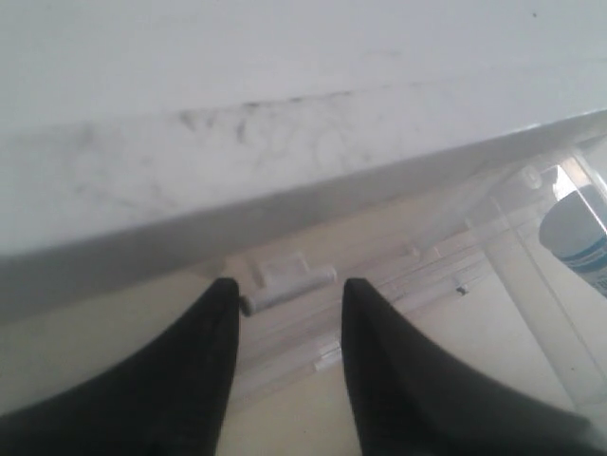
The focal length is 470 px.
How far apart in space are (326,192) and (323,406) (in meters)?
0.262

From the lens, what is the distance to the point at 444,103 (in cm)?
10.4

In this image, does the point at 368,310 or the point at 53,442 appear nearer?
the point at 53,442

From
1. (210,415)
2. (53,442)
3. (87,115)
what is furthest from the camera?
(210,415)

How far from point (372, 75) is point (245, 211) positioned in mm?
51

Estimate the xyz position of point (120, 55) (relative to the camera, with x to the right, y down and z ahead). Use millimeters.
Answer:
(-31, -26, 80)

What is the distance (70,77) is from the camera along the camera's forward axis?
0.240 feet

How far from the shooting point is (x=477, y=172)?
0.408 feet

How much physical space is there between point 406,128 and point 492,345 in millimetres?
338

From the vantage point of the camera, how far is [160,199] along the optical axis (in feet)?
0.206

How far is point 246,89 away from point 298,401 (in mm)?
262

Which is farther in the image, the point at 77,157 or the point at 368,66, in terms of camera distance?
the point at 368,66

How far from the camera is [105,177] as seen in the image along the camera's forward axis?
0.200ft

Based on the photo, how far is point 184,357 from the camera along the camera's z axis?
77 mm

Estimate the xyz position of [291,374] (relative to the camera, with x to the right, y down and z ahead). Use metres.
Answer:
(-0.006, 0.109, 0.306)

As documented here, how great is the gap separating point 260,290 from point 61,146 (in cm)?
6.8

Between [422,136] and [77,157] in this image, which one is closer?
[77,157]

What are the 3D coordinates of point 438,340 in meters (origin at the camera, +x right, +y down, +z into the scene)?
(0.106, 0.103, 0.362)

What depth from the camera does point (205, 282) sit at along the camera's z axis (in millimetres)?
115

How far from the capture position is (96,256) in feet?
0.201

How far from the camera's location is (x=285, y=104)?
0.271 ft

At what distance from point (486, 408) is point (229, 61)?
72 millimetres

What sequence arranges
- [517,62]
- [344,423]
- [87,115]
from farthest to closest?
[344,423], [517,62], [87,115]
